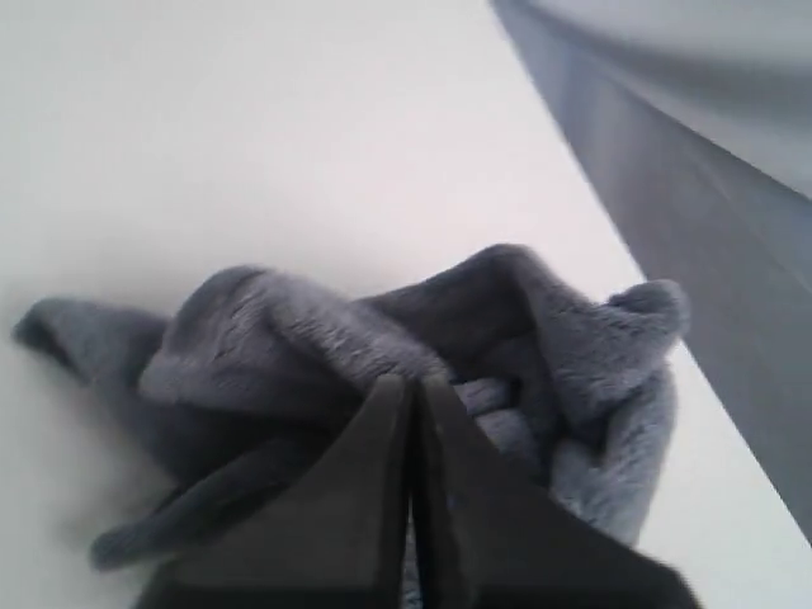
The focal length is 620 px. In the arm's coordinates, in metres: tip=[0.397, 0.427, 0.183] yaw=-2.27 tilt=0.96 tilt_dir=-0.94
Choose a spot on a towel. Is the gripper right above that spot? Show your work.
Towel: pixel (508, 317)
Going straight down, the gripper lands at: (252, 579)
Offset right in the picture ~ 0.074 m
Offset up in the picture ~ 0.087 m
Picture right, in the arm's axes = (cos(yaw), sin(yaw)) = (cos(-2.27), sin(-2.27)) = (-0.644, -0.765)
Picture up, in the arm's axes = (-sin(yaw), cos(yaw)) = (0.765, -0.644)
Move = offset right * picture right + offset up * picture up = 0.074 * (-0.644, -0.765) + 0.087 * (0.765, -0.644) = (0.019, -0.113) m
Target = tip + move = (0.397, 0.427) + (0.019, -0.113) = (0.416, 0.314) m
Distance to move = sqrt(0.019**2 + (-0.113)**2) = 0.115 m
Lined up (within 0.02 m)? 0.115 >= 0.02, so no
